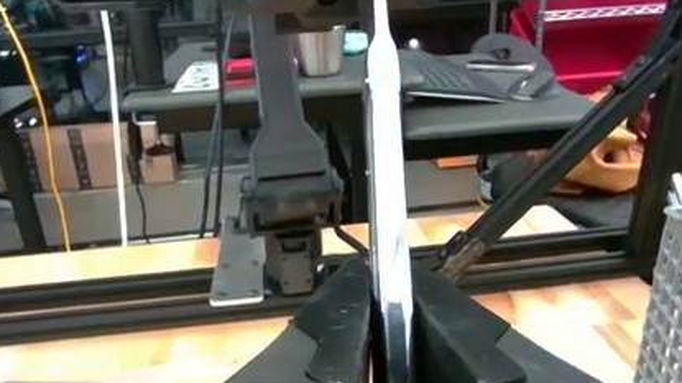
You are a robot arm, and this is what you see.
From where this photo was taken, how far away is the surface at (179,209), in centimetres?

approximately 270.9 cm

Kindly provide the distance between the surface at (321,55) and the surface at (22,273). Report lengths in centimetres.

approximately 50.9 cm

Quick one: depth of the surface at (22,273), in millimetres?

approximately 579 mm

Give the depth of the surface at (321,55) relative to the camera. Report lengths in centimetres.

approximately 82.2 cm

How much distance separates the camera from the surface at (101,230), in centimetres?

approximately 247.9 cm

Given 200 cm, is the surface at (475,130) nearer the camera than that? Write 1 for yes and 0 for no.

1

